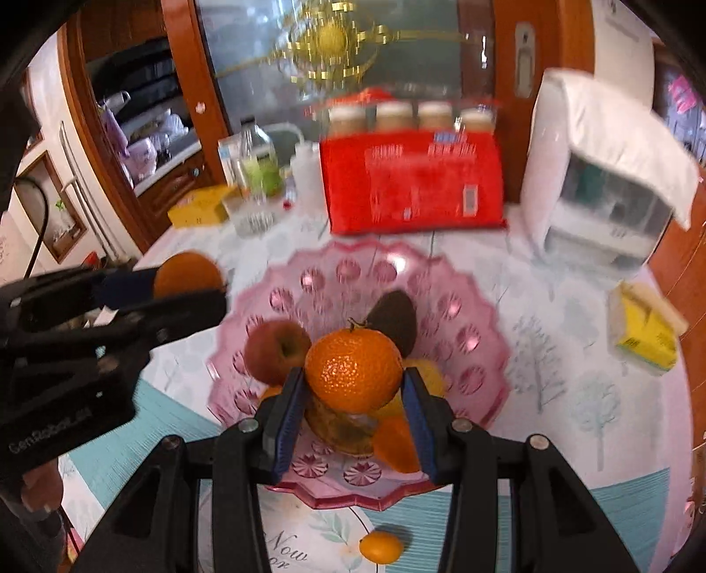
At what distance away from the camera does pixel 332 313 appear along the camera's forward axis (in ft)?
1.034

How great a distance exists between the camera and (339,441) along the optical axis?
19.5cm

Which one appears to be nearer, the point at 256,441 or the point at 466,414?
the point at 256,441

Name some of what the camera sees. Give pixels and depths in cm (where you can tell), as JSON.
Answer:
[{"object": "dark avocado", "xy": [393, 324], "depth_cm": 25.3}, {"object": "apple", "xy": [276, 351], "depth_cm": 22.0}, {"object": "kumquat", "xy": [381, 547]}, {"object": "bowl", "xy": [477, 348], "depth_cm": 22.8}, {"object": "yellow tissue pack", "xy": [644, 335]}]

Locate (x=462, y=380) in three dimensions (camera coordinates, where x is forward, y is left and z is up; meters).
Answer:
(0.223, -0.098, -0.070)

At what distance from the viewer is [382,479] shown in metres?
0.164

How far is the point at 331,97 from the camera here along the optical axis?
42.9 centimetres

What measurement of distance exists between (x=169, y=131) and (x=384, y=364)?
180.0 centimetres

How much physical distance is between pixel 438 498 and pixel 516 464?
0.599ft

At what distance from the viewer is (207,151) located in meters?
0.569

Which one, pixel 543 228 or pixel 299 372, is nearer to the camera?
pixel 299 372

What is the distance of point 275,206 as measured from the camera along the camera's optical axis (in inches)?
20.73

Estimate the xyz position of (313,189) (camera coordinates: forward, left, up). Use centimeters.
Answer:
(46.9, 7.6, 21.3)

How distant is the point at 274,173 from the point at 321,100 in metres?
0.191

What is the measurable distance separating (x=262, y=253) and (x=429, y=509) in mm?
428

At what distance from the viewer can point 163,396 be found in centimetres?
27.8

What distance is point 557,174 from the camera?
0.796ft

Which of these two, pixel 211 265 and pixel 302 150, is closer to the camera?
pixel 211 265
